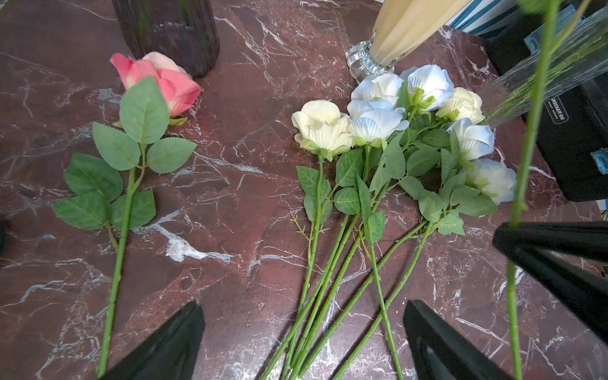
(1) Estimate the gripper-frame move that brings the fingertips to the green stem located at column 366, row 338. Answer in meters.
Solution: right by 0.076, down by 0.180 and forward by 0.092
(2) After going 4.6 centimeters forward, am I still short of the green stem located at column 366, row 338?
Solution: yes
